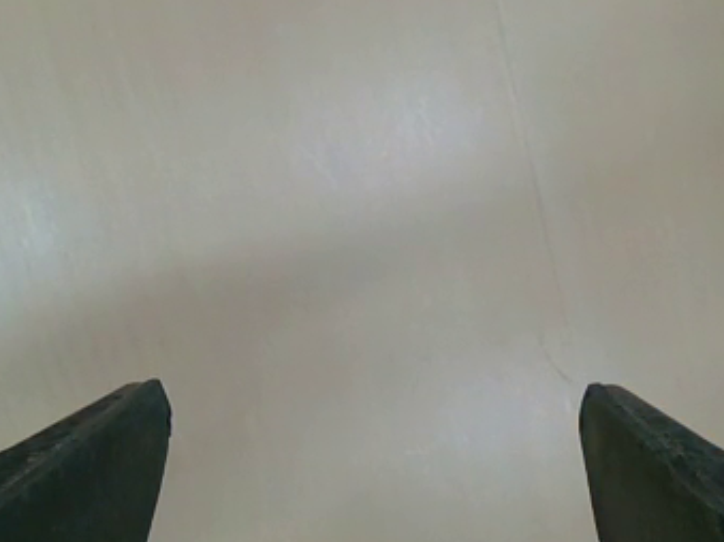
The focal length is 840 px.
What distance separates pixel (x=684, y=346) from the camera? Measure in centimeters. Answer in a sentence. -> In this image, the depth of pixel (x=684, y=346) is roughly 34.0 cm.
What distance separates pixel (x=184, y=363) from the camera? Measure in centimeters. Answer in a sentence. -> In this image, the depth of pixel (x=184, y=363) is roughly 28.4 cm.
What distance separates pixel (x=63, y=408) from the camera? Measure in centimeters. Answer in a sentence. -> In this image, the depth of pixel (x=63, y=408) is roughly 27.3 cm.
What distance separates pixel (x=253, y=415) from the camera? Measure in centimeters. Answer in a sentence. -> In this image, the depth of pixel (x=253, y=415) is roughly 29.0 cm.
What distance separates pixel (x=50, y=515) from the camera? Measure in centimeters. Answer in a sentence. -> In this image, the depth of pixel (x=50, y=515) is roughly 10.2 cm.
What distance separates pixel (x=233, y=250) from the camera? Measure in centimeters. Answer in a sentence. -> In this image, the depth of pixel (x=233, y=250) is roughly 28.8 cm.
